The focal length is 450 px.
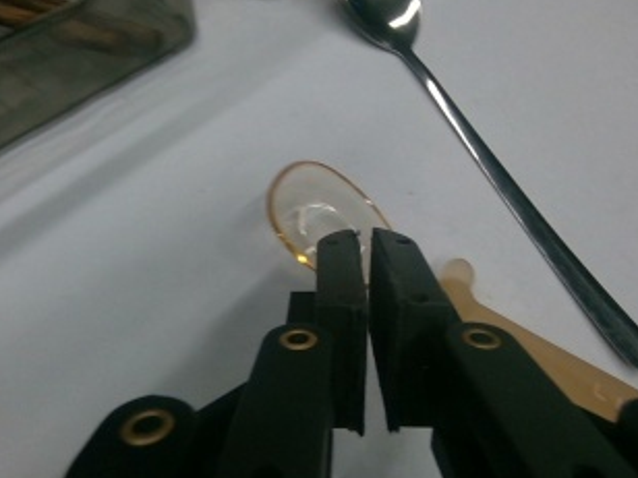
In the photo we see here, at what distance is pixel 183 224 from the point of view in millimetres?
131

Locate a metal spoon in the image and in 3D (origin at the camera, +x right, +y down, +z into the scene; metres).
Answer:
[491,166], at (0.059, -0.025, 0.152)

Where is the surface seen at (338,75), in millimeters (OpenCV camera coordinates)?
(7, -61, 165)

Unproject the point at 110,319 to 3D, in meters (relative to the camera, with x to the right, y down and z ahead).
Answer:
(-0.054, 0.021, 0.116)

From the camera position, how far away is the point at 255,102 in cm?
15.5

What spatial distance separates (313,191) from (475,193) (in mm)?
53

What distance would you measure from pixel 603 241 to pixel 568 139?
4.1cm

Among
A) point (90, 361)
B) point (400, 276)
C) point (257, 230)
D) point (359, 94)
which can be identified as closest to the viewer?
point (400, 276)

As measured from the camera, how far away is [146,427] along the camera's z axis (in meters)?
0.055

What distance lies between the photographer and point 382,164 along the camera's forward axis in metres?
0.148

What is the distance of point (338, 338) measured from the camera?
0.242ft

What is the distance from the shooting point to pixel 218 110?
152 millimetres

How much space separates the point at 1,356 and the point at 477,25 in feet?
0.665

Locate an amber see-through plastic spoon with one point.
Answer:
(315,210)

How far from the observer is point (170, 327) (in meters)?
0.116

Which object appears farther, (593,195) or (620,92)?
(620,92)

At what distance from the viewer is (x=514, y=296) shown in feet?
0.426

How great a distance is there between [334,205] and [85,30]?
0.291ft

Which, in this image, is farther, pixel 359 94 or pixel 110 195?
pixel 359 94
